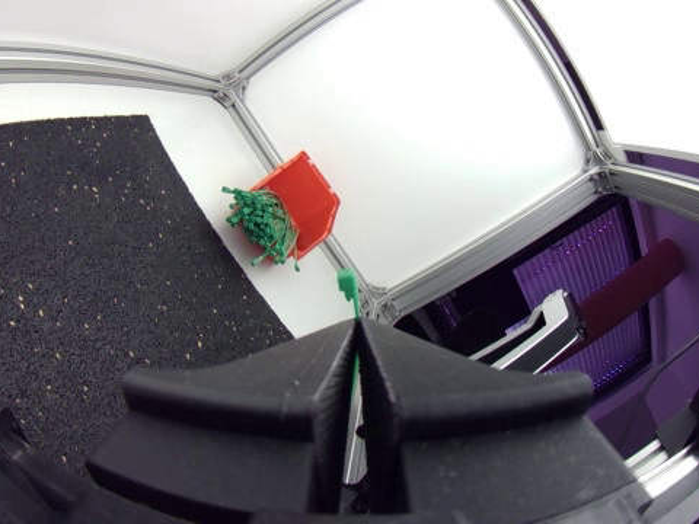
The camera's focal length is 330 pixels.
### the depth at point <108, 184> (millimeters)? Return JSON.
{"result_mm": 310}

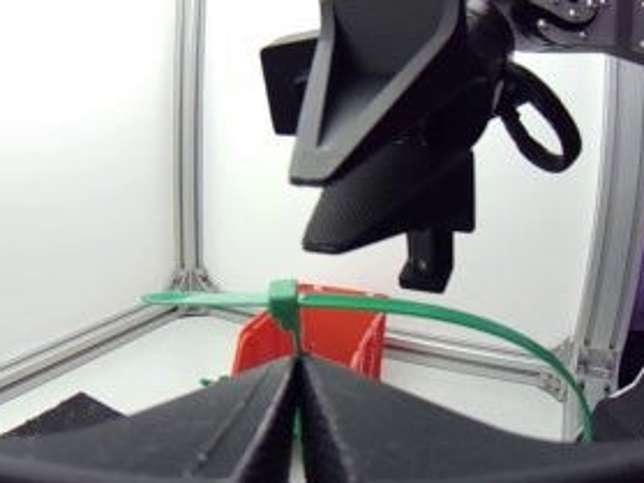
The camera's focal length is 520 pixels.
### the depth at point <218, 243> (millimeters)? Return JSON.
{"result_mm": 967}

